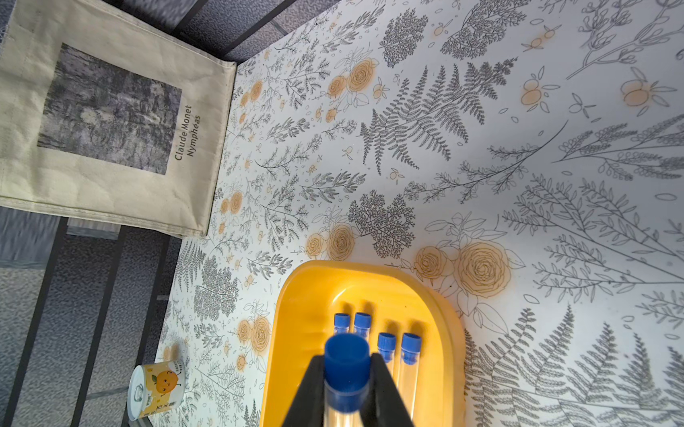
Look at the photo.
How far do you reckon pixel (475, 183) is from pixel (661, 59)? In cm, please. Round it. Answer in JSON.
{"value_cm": 12}

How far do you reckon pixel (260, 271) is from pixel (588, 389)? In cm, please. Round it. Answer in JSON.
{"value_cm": 35}

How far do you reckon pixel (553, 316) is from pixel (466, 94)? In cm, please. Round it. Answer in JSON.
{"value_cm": 18}

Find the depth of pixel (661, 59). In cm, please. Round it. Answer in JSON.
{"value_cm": 17}

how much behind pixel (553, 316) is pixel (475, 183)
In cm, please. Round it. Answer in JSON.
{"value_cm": 5}

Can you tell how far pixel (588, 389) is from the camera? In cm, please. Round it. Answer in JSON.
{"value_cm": 16}

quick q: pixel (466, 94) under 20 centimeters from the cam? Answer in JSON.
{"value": false}

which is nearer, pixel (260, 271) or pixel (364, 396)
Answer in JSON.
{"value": "pixel (364, 396)"}

